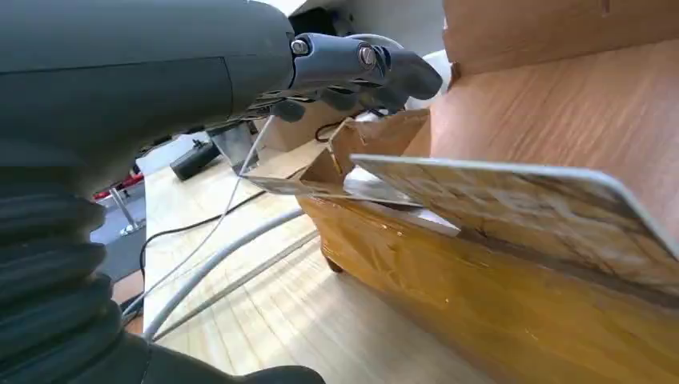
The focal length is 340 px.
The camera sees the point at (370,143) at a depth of 23.1 cm.
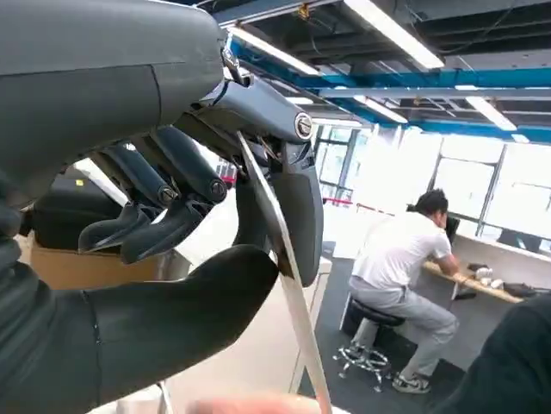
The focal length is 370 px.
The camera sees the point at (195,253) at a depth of 40.6 cm.
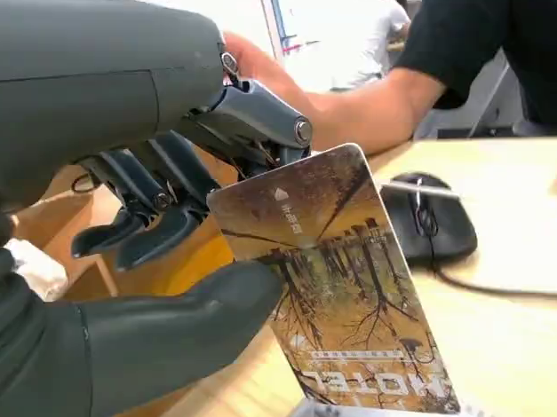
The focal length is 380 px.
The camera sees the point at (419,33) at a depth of 51.2 cm.
